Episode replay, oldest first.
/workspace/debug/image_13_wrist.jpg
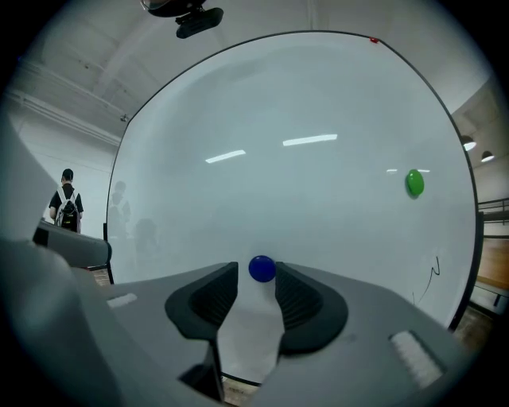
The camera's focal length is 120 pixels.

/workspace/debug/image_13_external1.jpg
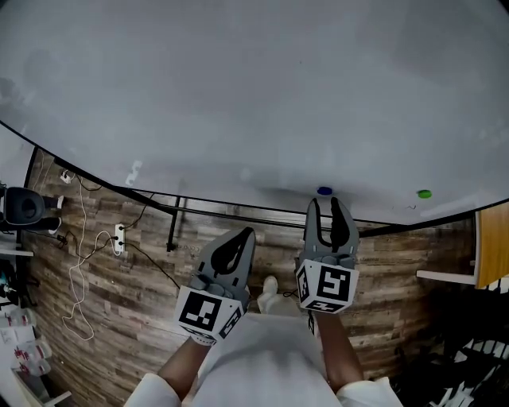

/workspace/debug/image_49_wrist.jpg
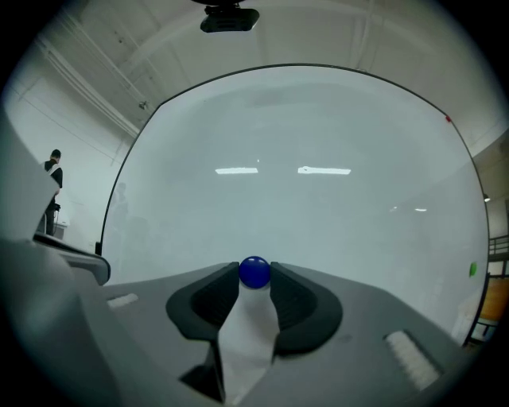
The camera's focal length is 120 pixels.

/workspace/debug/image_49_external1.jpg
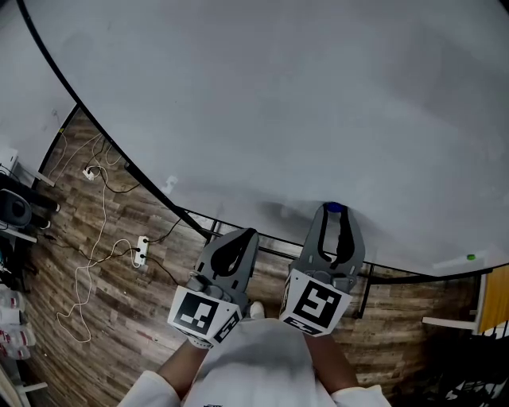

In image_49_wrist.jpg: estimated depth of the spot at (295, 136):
13.3 centimeters
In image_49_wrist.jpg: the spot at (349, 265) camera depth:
8.4 centimeters
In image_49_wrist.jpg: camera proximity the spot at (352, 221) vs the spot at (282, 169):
The spot at (352, 221)
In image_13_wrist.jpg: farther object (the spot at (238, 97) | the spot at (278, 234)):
The spot at (238, 97)
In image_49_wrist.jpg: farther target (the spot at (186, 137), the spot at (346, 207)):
The spot at (186, 137)
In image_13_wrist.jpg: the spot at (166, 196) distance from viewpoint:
18.0 centimeters
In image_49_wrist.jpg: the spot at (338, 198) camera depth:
10.3 centimeters
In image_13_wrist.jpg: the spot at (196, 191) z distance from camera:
15.9 centimeters
